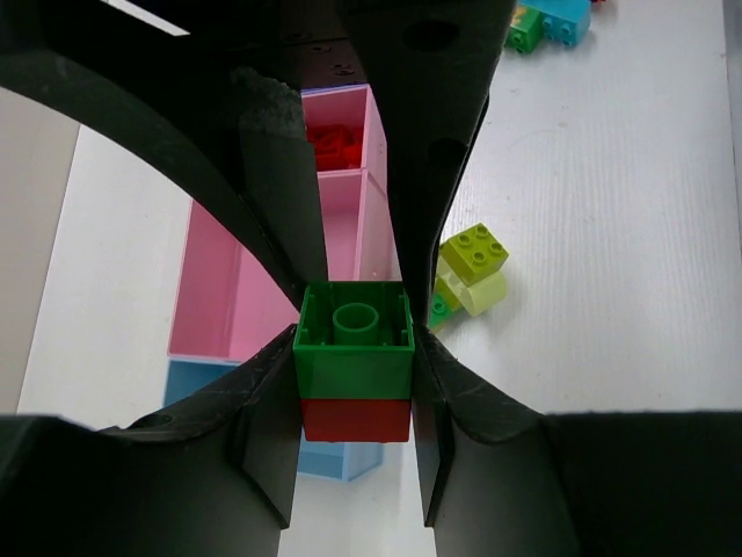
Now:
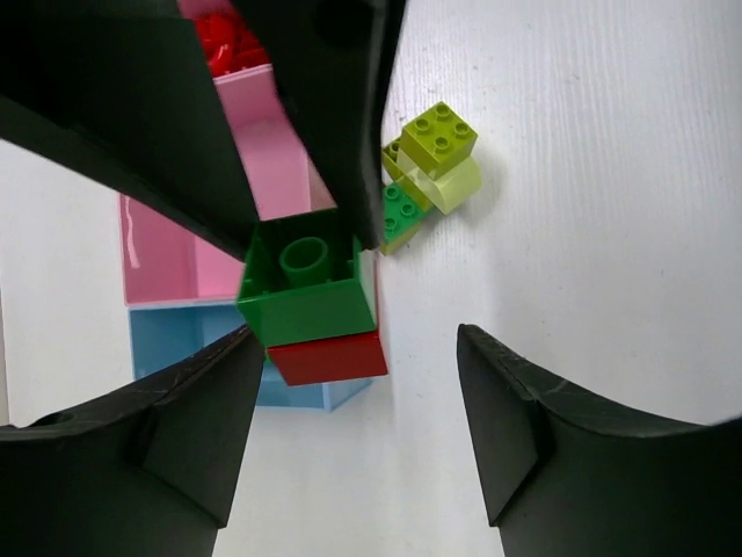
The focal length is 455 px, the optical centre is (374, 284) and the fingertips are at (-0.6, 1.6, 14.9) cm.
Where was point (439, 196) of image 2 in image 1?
[470, 300]
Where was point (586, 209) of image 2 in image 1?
[593, 329]
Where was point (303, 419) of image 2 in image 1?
[322, 488]
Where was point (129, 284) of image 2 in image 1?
[174, 336]
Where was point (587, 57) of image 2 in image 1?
[602, 204]
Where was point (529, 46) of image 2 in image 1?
[554, 188]
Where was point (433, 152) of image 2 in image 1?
[470, 263]
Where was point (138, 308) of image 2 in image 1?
[177, 359]
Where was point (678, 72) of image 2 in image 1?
[677, 227]
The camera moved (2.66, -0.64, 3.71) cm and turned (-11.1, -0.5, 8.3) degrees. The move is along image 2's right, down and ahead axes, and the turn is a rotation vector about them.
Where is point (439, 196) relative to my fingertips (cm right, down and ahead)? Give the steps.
Same point in image 1: (470, 300)
Lens distortion: small
With the camera's turn undone = (470, 300) rotated by (11.1, 0.5, -8.3) degrees = (470, 197)
Disparity in x = 470 - 439 = 31 px
Pixels from centre = 470 - 374 = 96 px
Depth = (focal length * move right - pixels from centre * move ahead) / disparity = (455 * 2.66 - 96 * 3.71) / 31 = (1210.3 - 356.16) / 31 = 854.14 / 31 = 27.6 cm
Right of the camera = (x - centre x) * depth / focal length = (439 - 374) * 27.6 / 455 = 3.9 cm
Down from the camera = (y - centre y) * depth / focal length = (196 - 284) * 27.6 / 455 = -5.3 cm
Offset = (right, down, depth) - fingertips = (3.9, -5.3, 27.6) - (-0.6, 1.6, 14.9) = (4.5, -6.9, 12.7) cm
Between the fingers? no
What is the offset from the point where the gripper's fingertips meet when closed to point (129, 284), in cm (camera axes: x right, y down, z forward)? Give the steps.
Same point in image 1: (174, 336)
Lens distortion: small
With the camera's turn undone = (174, 336) rotated by (11.1, 0.5, -8.3) degrees = (184, 276)
Disparity in x = 184 - 129 = 55 px
Pixels from centre = 184 - 374 = -190 px
Depth = (focal length * move right - pixels from centre * move ahead) / disparity = (455 * 2.66 - (-190) * 3.71) / 55 = (1210.3 - (-704.9)) / 55 = 1915.2 / 55 = 34.8 cm
Right of the camera ≈ -18.9 cm
Down from the camera ≈ 0.0 cm
Offset = (right, down, depth) - fingertips = (-18.9, 0.0, 34.8) - (-0.6, 1.6, 14.9) = (-18.3, -1.6, 19.9) cm
Between the fingers? no
